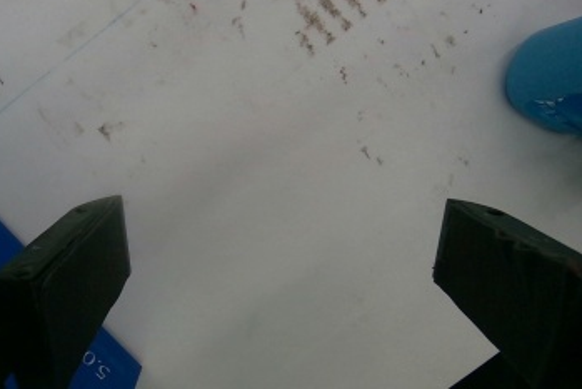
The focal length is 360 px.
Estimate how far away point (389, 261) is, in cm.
21.6
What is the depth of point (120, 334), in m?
0.21
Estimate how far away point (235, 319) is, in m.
0.21
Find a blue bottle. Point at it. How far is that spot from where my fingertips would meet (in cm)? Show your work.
Where the fingertips would meet: pixel (274, 213), depth ≈ 11.4 cm
Blue bottle: pixel (551, 75), depth ≈ 17.4 cm
Forward = object depth − fingertip depth = 17.4 − 11.4 = 6.0 cm
Right of the fingertips ≈ 13.9 cm
Down from the fingertips ≈ -6.2 cm
Distance = √(forward² + right² + down²) = √(6.0² + 13.9² + (-6.2)²) = 16.4 cm
